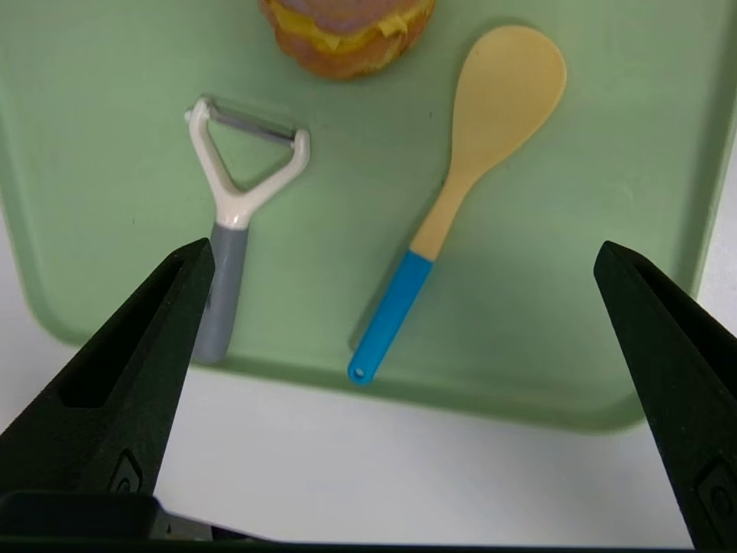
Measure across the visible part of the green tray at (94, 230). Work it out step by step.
True span ≈ 39.1 cm
Edges: (4, 215), (715, 215)
Span in pixels = 715 − 4 = 711 px
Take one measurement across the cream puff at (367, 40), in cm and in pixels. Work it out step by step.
True span ≈ 5.8 cm
Edges: (276, 40), (418, 40)
Span in pixels = 418 − 276 = 142 px
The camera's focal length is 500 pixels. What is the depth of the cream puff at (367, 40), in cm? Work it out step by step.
Distance = focal length × true span / span in pixels = 500 × 5.8 / 142 = 20.4 cm
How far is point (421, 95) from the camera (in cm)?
22.5
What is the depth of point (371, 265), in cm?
25.9
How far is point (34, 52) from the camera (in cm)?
28.0
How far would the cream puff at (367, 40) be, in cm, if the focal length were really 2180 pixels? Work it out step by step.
Distance = focal length × true span / span in pixels = 2180 × 5.8 / 142 = 89.0 cm
